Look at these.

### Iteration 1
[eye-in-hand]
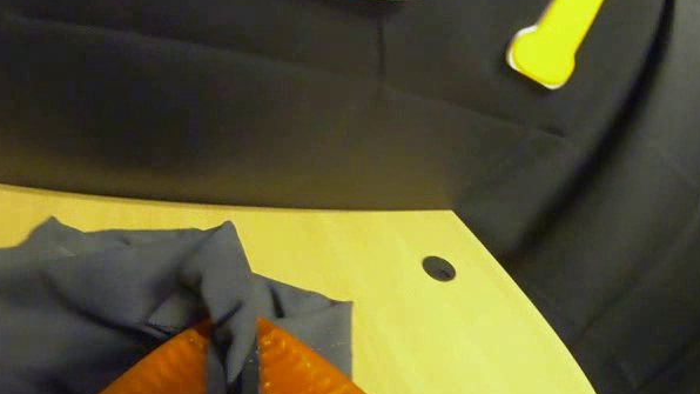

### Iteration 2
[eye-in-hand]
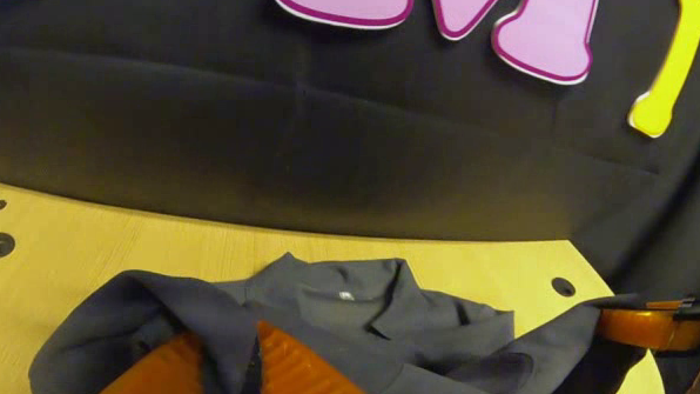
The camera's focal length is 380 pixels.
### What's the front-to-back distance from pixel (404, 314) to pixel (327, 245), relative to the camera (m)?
0.080

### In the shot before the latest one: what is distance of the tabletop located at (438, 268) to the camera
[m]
0.495

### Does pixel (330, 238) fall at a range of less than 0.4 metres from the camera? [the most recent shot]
no

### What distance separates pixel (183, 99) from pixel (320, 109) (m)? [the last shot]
0.130

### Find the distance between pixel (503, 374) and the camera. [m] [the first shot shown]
0.370

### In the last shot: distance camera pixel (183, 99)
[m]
0.309

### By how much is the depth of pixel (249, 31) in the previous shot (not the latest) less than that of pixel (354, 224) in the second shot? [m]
0.257

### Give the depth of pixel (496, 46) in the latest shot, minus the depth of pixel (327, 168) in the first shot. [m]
-0.092

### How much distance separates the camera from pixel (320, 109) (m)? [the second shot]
0.347

